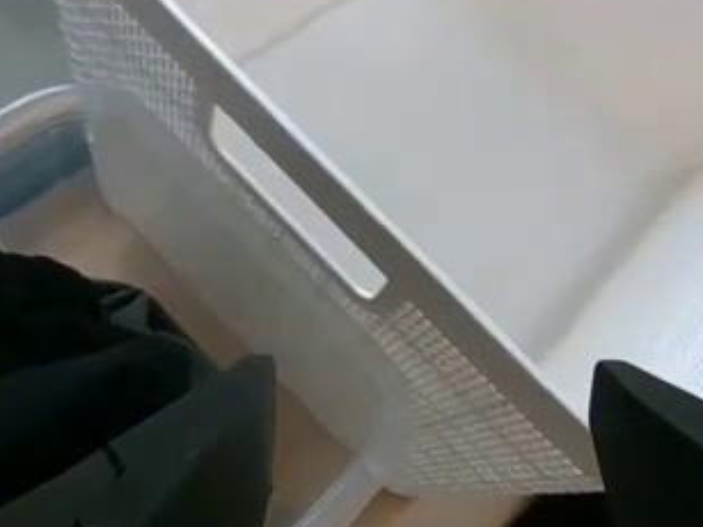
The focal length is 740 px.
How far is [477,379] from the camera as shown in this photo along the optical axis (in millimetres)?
233

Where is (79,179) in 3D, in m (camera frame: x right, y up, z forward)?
(-0.153, 0.047, 0.422)

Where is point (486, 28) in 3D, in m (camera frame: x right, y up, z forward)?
(0.101, 0.176, 0.555)

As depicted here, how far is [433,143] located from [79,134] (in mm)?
225

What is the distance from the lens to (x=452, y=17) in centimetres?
54.9

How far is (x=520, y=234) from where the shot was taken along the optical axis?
0.49 metres

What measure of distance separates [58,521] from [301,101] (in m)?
0.44

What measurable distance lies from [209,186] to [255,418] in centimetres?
21.3

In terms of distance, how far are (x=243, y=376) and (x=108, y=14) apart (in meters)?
0.20

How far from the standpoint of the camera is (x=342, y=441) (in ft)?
1.31

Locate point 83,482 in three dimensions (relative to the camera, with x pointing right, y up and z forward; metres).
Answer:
(-0.025, -0.020, 0.069)

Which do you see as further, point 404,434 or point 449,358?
point 404,434

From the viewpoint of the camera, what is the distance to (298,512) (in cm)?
38.5

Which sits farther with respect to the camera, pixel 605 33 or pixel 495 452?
pixel 605 33

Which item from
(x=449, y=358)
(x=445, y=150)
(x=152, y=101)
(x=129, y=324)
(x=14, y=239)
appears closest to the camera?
(x=449, y=358)

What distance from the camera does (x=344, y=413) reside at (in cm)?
36.3

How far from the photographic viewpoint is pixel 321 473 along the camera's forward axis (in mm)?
396

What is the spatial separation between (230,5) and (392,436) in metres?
0.25

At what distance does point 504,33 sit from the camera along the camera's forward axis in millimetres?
558

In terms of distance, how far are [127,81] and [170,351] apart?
10.4cm

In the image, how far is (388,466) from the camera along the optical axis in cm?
36.6

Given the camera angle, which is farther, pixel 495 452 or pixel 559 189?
pixel 559 189

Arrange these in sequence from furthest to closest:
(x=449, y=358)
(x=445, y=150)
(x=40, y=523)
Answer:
(x=445, y=150), (x=449, y=358), (x=40, y=523)
